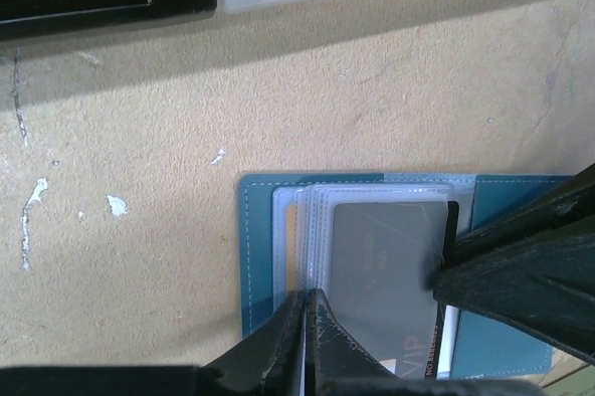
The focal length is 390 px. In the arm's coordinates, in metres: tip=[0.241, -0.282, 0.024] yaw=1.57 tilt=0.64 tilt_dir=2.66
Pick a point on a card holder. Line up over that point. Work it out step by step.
Card holder: at (259, 259)
Spot straight below the gripper: (295, 285)
Gap right in the picture ≈ -0.015 m
Gap up in the picture ≈ 0.014 m
Picture right, in the arm's axes = (cos(yaw), sin(yaw)) = (cos(1.57), sin(1.57)) = (0.001, 1.000)
Picture up, in the arm's axes = (-sin(yaw), cos(yaw)) = (-1.000, 0.001)
Move = gap right · picture right + gap up · picture up = -0.015 · (0.001, 1.000) + 0.014 · (-1.000, 0.001) = (-0.014, -0.015) m
Goal = tip + move = (0.241, -0.282) + (-0.014, -0.015) = (0.227, -0.297) m
Length of the move = √((-0.014)² + (-0.015)²) = 0.021 m
Lined up to begin with (within 0.02 m)? 0.021 ≥ 0.02, so no
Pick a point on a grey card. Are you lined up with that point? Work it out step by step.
Grey card: at (387, 280)
Spot straight below the gripper: (295, 285)
Gap right in the picture ≈ 0.035 m
Gap up in the picture ≈ 0.002 m
Picture right, in the arm's axes = (cos(yaw), sin(yaw)) = (cos(1.57), sin(1.57)) = (0.001, 1.000)
Picture up, in the arm's axes = (-sin(yaw), cos(yaw)) = (-1.000, 0.001)
Move = gap right · picture right + gap up · picture up = 0.035 · (0.001, 1.000) + 0.002 · (-1.000, 0.001) = (-0.002, 0.035) m
Goal = tip + move = (0.241, -0.282) + (-0.002, 0.035) = (0.239, -0.247) m
Length of the move = √((-0.002)² + 0.035²) = 0.035 m
Lined up (within 0.02 m)? 0.035 ≥ 0.02, so no
